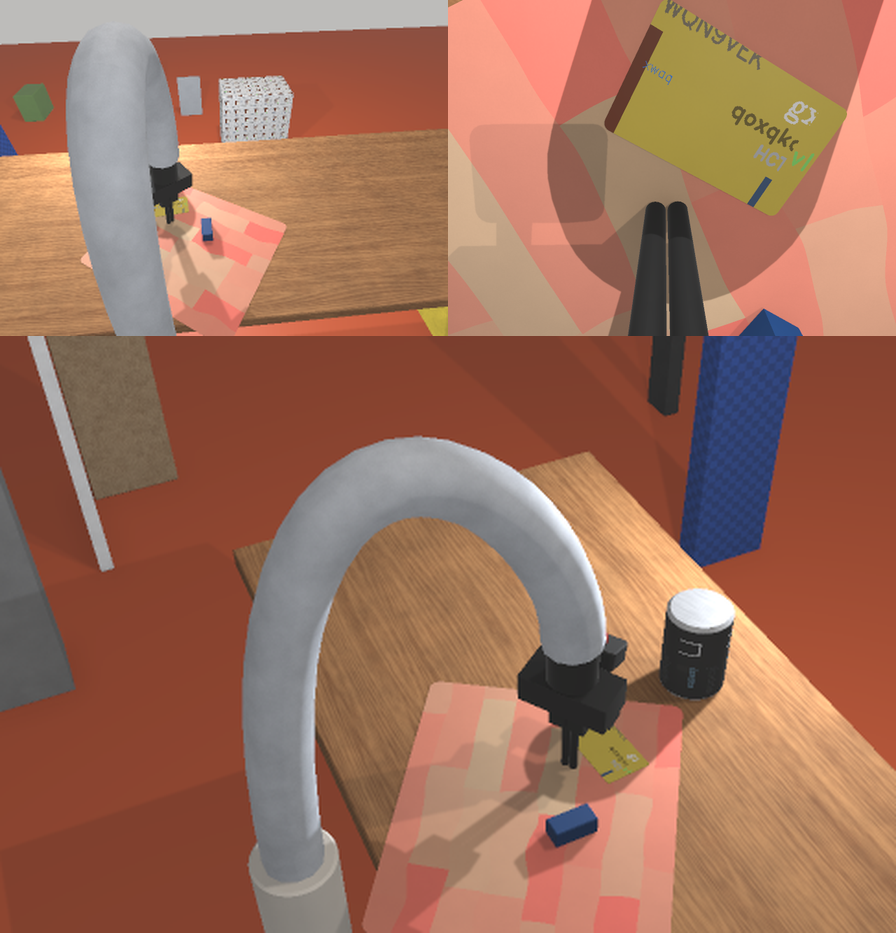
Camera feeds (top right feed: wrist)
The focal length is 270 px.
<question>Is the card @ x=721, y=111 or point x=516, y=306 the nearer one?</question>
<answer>the card @ x=721, y=111</answer>
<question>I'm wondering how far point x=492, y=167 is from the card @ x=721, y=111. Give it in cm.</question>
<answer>around 10.0 cm</answer>
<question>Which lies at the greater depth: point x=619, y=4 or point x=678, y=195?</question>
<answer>point x=678, y=195</answer>
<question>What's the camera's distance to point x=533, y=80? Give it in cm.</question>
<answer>around 10.5 cm</answer>
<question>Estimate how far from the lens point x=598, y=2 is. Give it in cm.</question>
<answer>around 9.8 cm</answer>
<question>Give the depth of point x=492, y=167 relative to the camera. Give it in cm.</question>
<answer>around 11.5 cm</answer>
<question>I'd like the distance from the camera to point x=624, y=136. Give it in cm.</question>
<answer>around 11.1 cm</answer>
